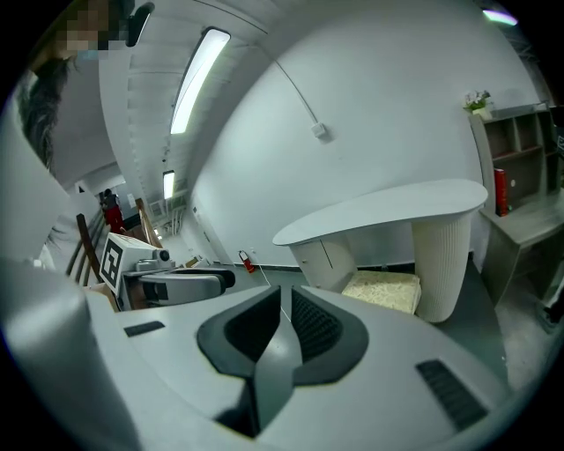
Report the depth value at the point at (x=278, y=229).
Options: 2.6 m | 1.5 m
1.5 m
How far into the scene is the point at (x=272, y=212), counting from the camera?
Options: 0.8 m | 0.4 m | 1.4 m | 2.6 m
1.4 m
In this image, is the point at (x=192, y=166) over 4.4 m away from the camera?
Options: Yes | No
No
